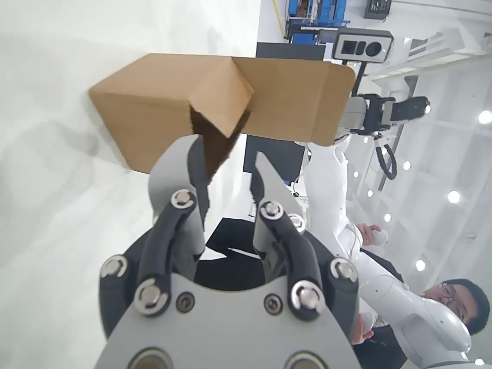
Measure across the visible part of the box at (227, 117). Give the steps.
Actual size: about 19.3 cm
Opposite edges: (99, 112), (338, 123)
Apparent size = sqrt((338 - 99)^2 + (123 - 112)^2) = 239 px
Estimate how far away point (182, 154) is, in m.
0.098
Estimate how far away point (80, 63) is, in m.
0.136
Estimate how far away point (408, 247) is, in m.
5.443
